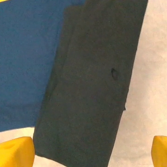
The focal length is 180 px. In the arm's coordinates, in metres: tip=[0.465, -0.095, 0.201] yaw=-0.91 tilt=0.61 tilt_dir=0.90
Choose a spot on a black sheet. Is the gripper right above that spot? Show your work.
Black sheet: pixel (91, 91)
Spot straight below the gripper: (107, 123)
Offset right in the image ≈ -0.018 m
Offset up in the image ≈ 0.036 m
Image right, in the arm's axes = (cos(yaw), sin(yaw)) = (cos(-0.91), sin(-0.91)) = (0.614, -0.790)
Image up, in the arm's axes = (-sin(yaw), cos(yaw)) = (0.790, 0.614)
Move = offset right * image right + offset up * image up = -0.018 * (0.614, -0.790) + 0.036 * (0.790, 0.614) = (0.017, 0.036) m
Goal = tip + move = (0.465, -0.095) + (0.017, 0.036) = (0.482, -0.059) m
Distance to move = sqrt(0.017^2 + 0.036^2) = 0.040 m
Lined up (within 0.02 m)? 0.040 >= 0.02, so no
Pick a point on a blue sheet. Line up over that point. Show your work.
Blue sheet: pixel (14, 58)
Spot straight below the gripper: (107, 123)
Offset right in the image ≈ -0.139 m
Offset up in the image ≈ 0.087 m
Image right, in the arm's axes = (cos(yaw), sin(yaw)) = (cos(-0.91), sin(-0.91)) = (0.614, -0.790)
Image up, in the arm's axes = (-sin(yaw), cos(yaw)) = (0.790, 0.614)
Move = offset right * image right + offset up * image up = -0.139 * (0.614, -0.790) + 0.087 * (0.790, 0.614) = (-0.017, 0.163) m
Goal = tip + move = (0.465, -0.095) + (-0.017, 0.163) = (0.448, 0.068) m
Distance to move = sqrt((-0.017)^2 + 0.163^2) = 0.164 m
Lined up before the move (within 0.02 m)? 0.164 >= 0.02, so no
